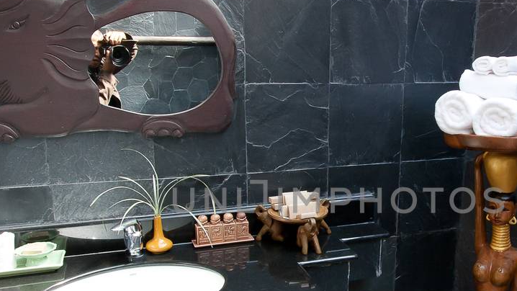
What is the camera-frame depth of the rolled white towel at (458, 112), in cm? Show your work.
Opposite edges: (435, 104), (481, 104)
Real size parallel to the image plane ≈ 15.6 cm
Apparent size = 481 - 435 = 46 px
Focal length ≈ 560 px
Distance from the camera = focal length × real size / apparent size = 560 × 15.6 / 46 = 189.9 cm
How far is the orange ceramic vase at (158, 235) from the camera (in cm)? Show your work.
Opposite edges: (159, 215), (159, 254)
Real size parallel to the image plane ≈ 14.3 cm
Apparent size = 254 - 215 = 39 px
Distance from the camera = focal length × real size / apparent size = 560 × 14.3 / 39 = 205.3 cm
